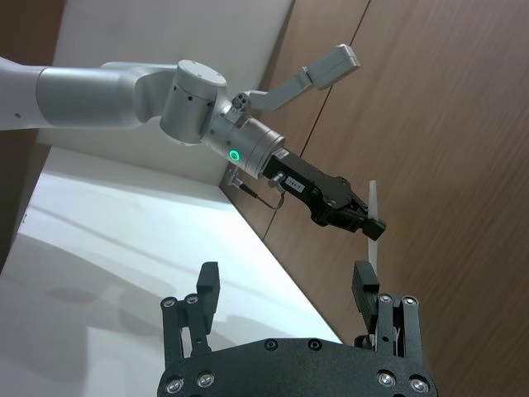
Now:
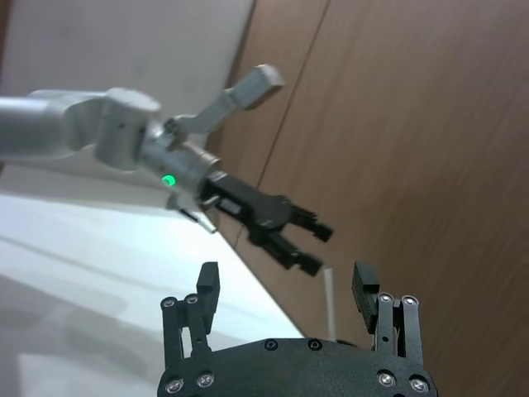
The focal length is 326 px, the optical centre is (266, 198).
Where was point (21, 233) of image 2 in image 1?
[68, 210]
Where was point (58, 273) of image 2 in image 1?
[101, 248]
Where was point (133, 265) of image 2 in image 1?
[169, 247]
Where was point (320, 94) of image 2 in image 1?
[358, 89]
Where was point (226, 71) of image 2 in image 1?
[262, 67]
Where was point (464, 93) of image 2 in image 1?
[513, 88]
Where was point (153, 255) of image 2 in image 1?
[187, 239]
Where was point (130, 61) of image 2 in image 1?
[171, 54]
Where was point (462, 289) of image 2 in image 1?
[503, 284]
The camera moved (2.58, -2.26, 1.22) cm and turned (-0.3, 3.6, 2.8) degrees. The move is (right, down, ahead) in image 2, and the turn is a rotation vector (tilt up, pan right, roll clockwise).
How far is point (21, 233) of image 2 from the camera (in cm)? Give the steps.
In image 1: (68, 210)
Lens distortion: small
Without the rotation = (68, 210) rotated by (0.3, -3.6, -2.8) degrees = (40, 219)
Disparity in x = 40 - 21 = 19 px
Pixels from centre = 40 - 266 = -226 px
Depth = (focal length * move right - pixels from centre * move ahead) / disparity = (326 * 2.58 - (-226) * 1.22) / 19 = (841.08 - (-275.72)) / 19 = 1116.8 / 19 = 58.8 cm
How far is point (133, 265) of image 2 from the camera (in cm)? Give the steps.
In image 1: (169, 247)
Lens distortion: small
Without the rotation = (169, 247) rotated by (0.3, -3.6, -2.8) degrees = (149, 252)
Disparity in x = 149 - 133 = 16 px
Pixels from centre = 149 - 266 = -117 px
Depth = (focal length * move right - pixels from centre * move ahead) / disparity = (326 * 2.58 - (-117) * 1.22) / 16 = (841.08 - (-142.74)) / 16 = 983.82 / 16 = 61.5 cm
